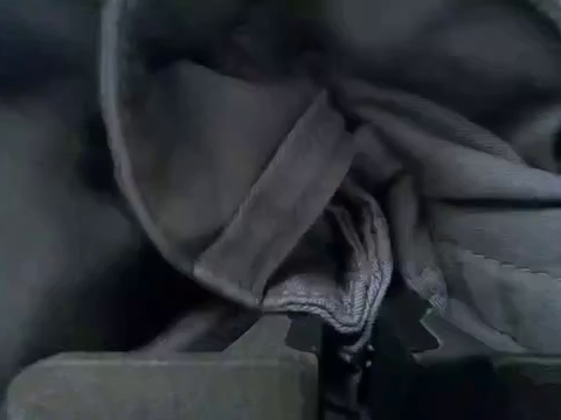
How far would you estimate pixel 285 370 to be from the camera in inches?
1.38

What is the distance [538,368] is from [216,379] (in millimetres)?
30

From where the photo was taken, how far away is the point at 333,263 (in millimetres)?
99

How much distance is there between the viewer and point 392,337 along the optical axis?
6.1cm

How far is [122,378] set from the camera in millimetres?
35

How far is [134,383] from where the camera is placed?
0.035 metres

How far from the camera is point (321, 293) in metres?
0.080

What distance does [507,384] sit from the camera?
34 millimetres

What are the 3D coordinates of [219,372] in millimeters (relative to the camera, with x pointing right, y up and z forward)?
(-6, -15, 35)

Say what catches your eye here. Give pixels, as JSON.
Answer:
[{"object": "dark grey garment", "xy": [435, 233]}]

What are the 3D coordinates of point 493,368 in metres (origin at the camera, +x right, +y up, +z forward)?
(0.021, -0.015, 0.035)

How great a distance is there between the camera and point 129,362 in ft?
0.118
